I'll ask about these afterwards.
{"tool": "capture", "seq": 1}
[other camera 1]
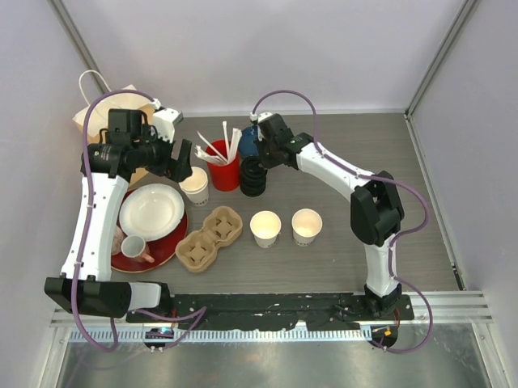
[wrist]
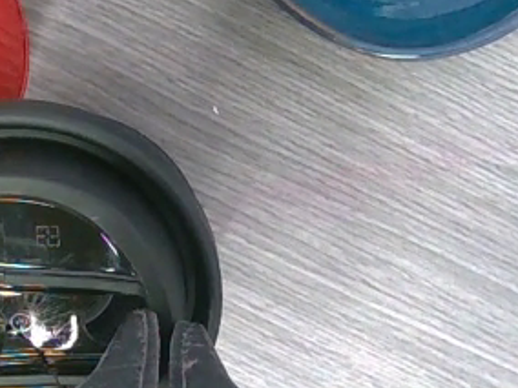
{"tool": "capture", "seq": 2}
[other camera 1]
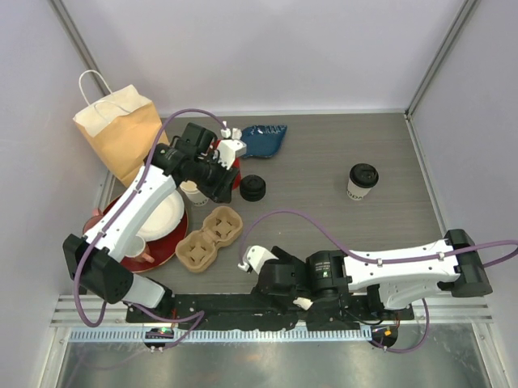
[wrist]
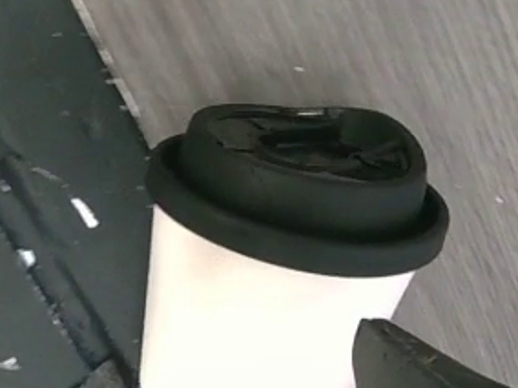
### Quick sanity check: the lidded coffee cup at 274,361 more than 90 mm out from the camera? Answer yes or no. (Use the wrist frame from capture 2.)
Yes.

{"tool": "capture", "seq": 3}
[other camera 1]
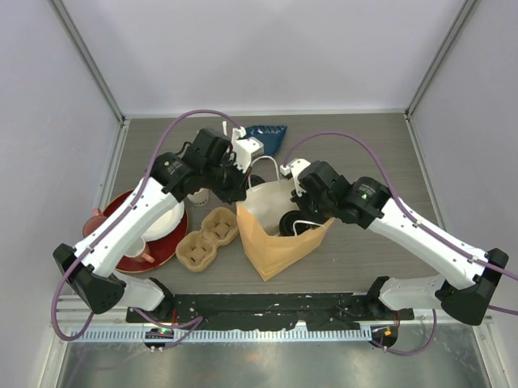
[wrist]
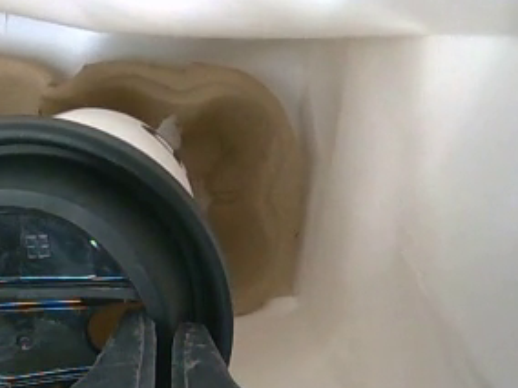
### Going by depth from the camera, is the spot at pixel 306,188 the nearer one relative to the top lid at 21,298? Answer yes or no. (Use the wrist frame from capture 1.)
No.

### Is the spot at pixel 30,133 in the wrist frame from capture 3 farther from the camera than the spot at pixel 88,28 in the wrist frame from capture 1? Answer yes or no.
No.

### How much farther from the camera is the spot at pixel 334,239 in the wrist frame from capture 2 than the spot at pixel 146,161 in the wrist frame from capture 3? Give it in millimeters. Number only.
35

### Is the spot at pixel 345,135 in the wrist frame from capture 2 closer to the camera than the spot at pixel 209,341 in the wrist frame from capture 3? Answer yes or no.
No.

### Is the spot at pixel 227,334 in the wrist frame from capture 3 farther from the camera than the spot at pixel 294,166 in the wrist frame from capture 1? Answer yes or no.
No.

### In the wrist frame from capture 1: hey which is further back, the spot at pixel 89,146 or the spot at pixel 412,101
spot at pixel 412,101

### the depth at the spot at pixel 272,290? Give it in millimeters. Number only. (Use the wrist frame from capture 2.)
184

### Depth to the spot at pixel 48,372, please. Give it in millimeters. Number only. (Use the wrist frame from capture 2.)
264

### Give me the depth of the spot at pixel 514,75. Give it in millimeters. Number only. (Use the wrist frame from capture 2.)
270

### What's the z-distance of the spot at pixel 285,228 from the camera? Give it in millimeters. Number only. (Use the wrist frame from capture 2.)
179

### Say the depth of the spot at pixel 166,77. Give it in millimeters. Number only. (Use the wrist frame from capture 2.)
247

